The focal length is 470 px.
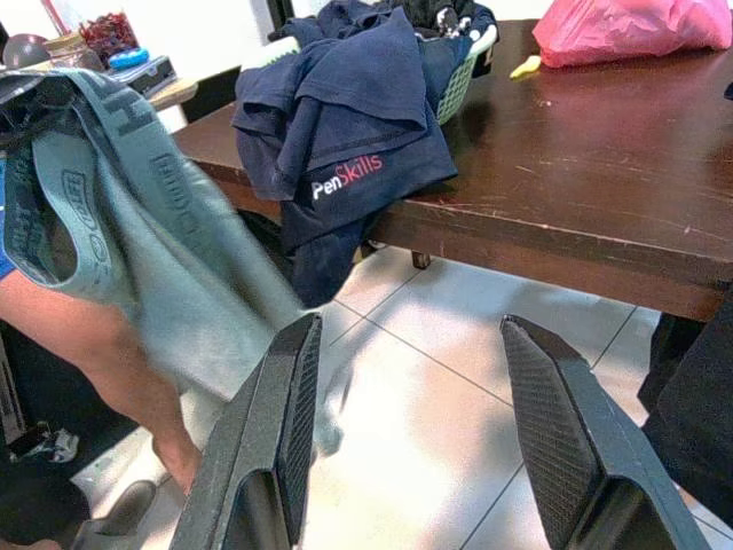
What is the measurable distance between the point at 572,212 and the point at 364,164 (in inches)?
7.11

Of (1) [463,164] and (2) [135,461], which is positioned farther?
(2) [135,461]

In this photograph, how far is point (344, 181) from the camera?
0.425 metres

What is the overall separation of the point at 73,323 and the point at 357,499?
59.7 centimetres

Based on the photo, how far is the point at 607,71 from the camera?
60.1 cm

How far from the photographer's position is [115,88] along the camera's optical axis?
0.276 metres

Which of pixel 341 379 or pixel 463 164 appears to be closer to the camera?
pixel 463 164

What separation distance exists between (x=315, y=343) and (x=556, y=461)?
53 mm

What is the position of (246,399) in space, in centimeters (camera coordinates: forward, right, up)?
(8.1, -2.1, -2.3)

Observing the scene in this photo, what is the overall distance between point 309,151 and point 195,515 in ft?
1.273

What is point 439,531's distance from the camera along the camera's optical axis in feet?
2.694

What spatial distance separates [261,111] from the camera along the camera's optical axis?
0.432 meters

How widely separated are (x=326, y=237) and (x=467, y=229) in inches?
5.63

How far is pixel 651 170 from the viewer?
0.402m

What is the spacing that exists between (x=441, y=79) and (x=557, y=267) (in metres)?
0.198

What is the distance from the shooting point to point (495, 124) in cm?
53.5

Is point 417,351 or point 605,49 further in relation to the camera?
point 417,351

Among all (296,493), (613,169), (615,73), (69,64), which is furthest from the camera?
(69,64)

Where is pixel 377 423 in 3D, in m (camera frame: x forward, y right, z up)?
(1.016, 0.024, -0.338)

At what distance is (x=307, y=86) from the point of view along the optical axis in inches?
16.16

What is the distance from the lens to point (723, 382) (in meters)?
0.326

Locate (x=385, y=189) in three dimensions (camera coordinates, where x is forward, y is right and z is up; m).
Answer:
(0.422, 0.017, 0.072)

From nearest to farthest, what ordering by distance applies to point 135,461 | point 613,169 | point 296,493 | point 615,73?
point 296,493
point 613,169
point 615,73
point 135,461
